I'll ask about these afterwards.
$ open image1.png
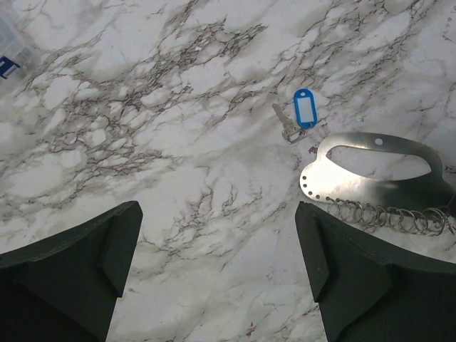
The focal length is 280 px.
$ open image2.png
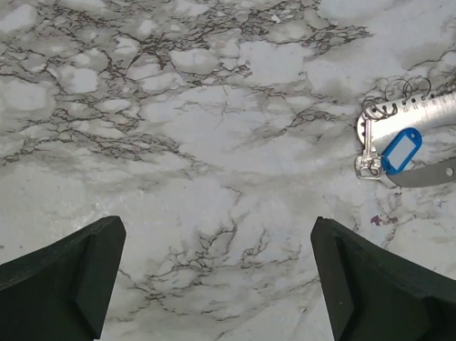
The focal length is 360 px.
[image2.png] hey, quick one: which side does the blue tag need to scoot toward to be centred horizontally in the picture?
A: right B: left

B

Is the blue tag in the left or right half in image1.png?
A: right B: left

A

